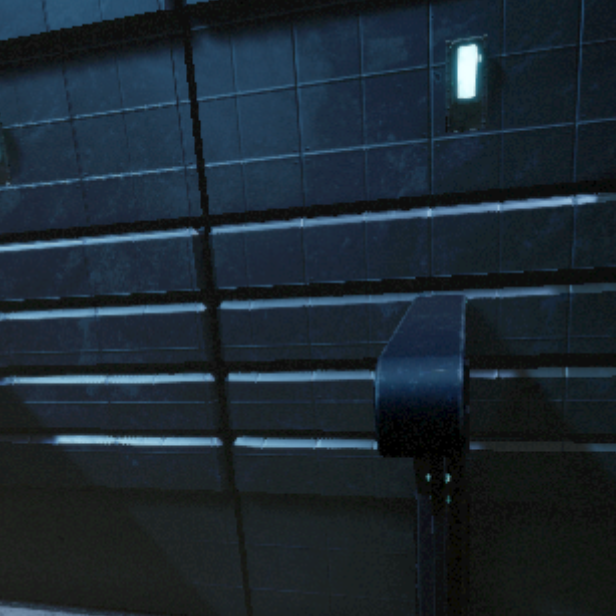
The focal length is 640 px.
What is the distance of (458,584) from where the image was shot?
7845mm

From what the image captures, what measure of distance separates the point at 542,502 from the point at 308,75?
19.1ft

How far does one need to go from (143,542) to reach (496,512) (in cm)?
529

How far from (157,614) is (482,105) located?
28.0ft

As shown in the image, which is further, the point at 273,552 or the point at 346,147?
the point at 273,552

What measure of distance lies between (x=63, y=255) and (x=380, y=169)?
14.2 ft

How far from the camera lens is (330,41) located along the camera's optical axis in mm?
7891

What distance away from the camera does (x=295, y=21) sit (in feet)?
26.1

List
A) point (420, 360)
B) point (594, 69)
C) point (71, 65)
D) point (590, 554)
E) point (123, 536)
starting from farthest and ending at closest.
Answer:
point (123, 536) > point (71, 65) > point (590, 554) > point (594, 69) > point (420, 360)

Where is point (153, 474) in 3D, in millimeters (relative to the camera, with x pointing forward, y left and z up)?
(8968, 2254, -2450)

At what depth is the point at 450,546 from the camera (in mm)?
7787

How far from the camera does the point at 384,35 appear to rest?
25.4 feet

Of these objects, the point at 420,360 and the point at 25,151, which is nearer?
the point at 420,360

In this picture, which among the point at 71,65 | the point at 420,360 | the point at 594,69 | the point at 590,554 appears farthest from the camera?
the point at 71,65

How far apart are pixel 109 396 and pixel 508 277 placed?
217 inches

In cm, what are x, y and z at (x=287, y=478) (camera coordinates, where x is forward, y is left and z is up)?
(850, 28, -236)

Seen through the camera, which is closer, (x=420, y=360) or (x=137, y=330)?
(x=420, y=360)

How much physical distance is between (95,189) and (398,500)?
5753mm

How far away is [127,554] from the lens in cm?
954

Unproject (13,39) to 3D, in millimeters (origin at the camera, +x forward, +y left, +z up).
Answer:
(8546, 3683, 3234)

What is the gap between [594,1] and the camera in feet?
23.8

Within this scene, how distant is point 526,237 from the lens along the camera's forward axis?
7.46 m

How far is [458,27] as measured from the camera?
24.8 ft
